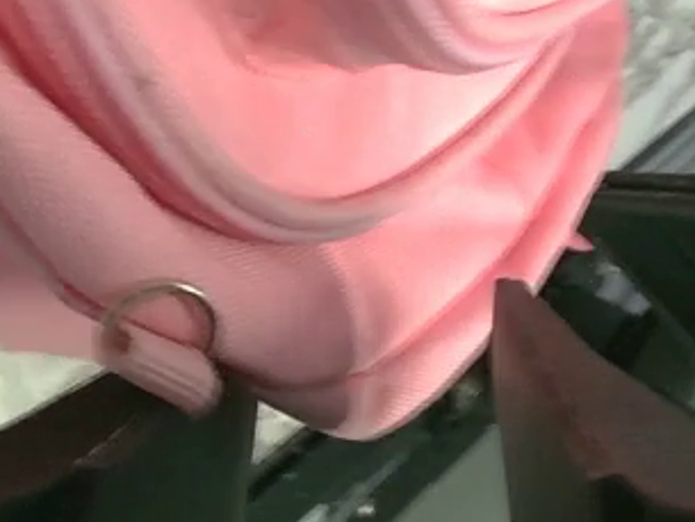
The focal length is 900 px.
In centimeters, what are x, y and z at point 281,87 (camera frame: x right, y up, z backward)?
(-0.8, 2.1, -11.0)

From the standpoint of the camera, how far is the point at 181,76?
0.313 ft

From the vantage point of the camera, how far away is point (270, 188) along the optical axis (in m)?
0.10

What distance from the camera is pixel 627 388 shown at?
0.320ft

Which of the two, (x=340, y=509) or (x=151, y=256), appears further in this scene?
(x=340, y=509)

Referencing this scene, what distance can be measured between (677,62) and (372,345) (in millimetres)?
607

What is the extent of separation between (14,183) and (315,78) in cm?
4.1

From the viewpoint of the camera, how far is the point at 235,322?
4.23 inches

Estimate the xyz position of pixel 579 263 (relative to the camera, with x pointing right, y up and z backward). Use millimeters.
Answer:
(164, -2, -623)

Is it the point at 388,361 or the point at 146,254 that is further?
the point at 388,361

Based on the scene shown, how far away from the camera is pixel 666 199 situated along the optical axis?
0.28m

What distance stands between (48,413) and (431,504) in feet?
1.87

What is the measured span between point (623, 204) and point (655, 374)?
0.28 meters

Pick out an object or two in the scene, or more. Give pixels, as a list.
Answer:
- small metal ring (160,311)

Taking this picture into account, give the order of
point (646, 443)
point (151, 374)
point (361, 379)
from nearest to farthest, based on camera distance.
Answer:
point (646, 443), point (151, 374), point (361, 379)

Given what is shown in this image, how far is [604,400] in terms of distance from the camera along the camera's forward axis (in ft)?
0.30

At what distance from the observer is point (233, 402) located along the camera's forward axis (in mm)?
114

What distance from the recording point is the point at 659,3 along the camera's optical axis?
0.58 metres
